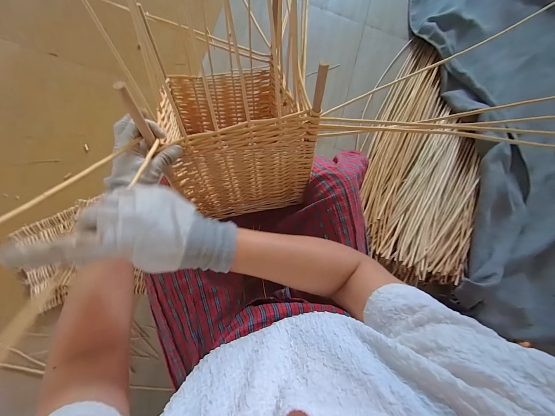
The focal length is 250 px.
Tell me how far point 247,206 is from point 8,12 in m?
1.144

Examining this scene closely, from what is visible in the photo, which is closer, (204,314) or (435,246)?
(204,314)

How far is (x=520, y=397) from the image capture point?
16.1cm

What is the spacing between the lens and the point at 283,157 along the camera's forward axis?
0.509m

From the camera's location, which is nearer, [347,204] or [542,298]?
[347,204]

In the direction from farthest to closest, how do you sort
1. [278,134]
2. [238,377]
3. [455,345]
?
1. [278,134]
2. [238,377]
3. [455,345]

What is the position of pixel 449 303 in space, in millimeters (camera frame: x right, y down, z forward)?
(605, 337, 872)

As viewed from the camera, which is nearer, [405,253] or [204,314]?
[204,314]

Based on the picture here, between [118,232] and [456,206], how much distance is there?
1.060 meters

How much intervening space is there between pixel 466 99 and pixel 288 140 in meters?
0.930

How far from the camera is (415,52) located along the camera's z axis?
1.065m

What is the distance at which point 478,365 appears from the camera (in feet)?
0.599

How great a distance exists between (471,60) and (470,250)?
76.3 centimetres

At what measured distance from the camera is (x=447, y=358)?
19.9 centimetres

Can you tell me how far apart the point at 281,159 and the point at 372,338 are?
36.1 cm

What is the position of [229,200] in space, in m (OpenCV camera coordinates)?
(-0.112, -0.018, 0.585)

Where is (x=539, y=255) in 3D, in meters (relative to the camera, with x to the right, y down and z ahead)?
(0.961, 0.173, 0.908)

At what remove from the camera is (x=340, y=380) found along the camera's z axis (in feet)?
0.714

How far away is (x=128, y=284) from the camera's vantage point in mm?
352

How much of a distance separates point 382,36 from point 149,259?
1288 millimetres

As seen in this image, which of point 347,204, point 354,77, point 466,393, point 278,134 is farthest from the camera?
point 354,77

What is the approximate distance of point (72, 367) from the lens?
0.280 meters

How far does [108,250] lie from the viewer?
0.230m
